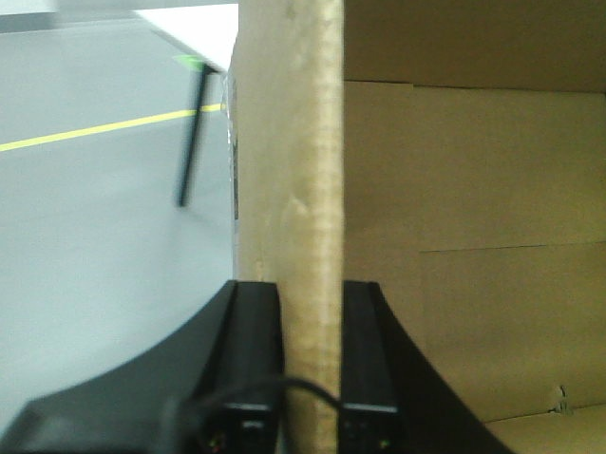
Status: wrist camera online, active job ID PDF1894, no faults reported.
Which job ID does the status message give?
PDF1894
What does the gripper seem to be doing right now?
It seems to be gripping the edge of a cardboard box.
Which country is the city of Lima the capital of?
Peru
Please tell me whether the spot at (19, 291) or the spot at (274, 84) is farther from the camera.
The spot at (19, 291).
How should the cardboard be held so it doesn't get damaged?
Gently, without crushing it
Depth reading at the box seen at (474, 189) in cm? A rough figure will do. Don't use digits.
Thirty-six centimetres.
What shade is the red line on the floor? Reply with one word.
Yellow
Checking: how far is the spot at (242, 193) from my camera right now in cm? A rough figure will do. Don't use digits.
Twenty-one centimetres.
